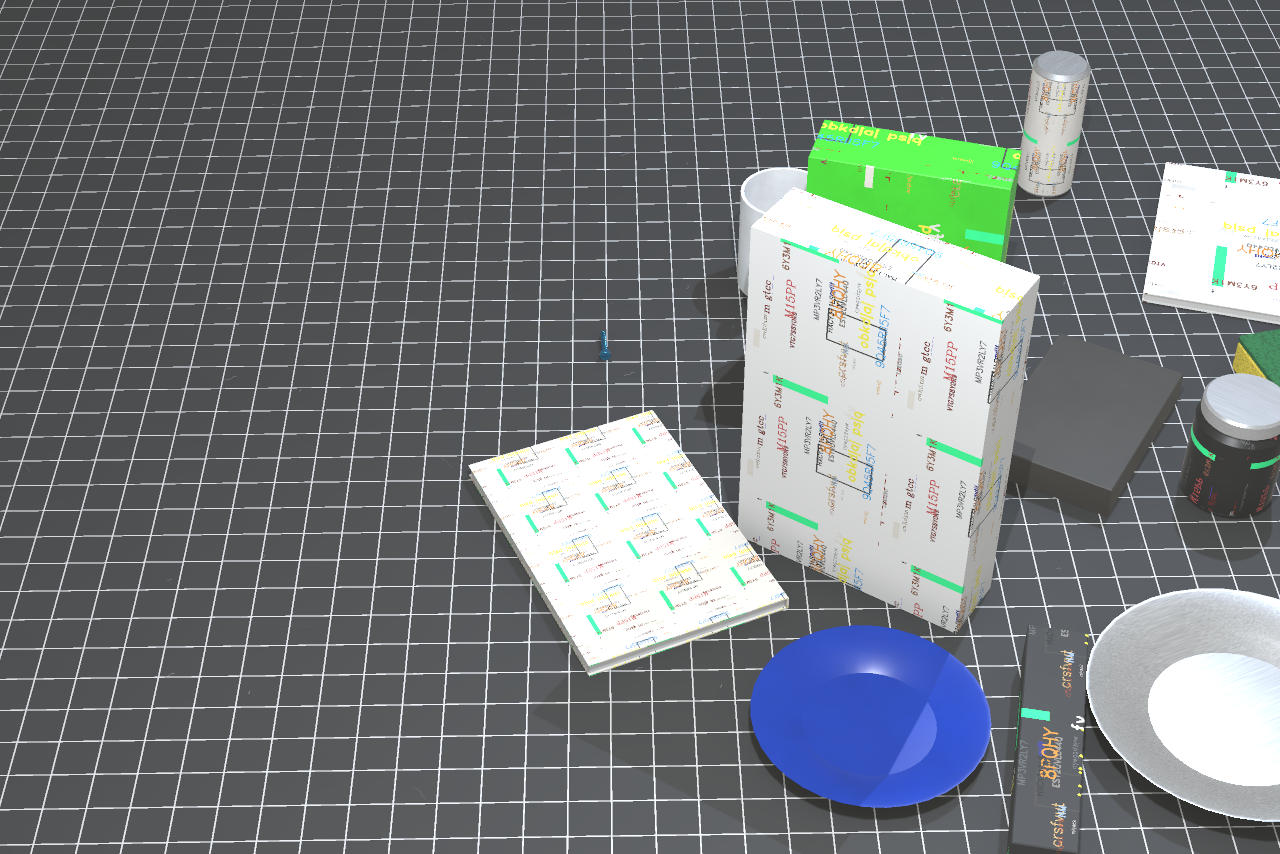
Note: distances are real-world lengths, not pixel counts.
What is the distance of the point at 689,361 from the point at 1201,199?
21.32 inches

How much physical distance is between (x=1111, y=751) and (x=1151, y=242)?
62.8 cm

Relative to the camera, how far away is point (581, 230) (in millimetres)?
1902

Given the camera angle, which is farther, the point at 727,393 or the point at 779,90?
the point at 779,90

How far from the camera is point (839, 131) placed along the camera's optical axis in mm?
1648

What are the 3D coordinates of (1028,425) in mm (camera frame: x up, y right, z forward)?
(1, 315, 1646)

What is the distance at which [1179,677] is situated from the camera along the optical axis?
57.94 inches

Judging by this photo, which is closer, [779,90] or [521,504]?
[521,504]

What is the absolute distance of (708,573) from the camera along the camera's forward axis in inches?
60.71

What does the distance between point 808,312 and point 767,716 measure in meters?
0.286

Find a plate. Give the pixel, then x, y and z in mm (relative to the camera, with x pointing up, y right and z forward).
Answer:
(870, 716), at (-206, 164, 1444)

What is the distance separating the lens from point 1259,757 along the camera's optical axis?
1.415m

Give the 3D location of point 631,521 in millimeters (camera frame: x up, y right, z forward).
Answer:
(-74, -7, 1585)

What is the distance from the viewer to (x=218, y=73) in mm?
2115

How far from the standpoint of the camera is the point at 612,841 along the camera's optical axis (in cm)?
136.5

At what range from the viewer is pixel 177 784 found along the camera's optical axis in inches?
55.20

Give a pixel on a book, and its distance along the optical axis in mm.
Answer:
[625,541], 1568 mm

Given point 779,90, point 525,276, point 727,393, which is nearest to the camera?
point 727,393

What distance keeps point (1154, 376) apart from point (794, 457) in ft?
1.227
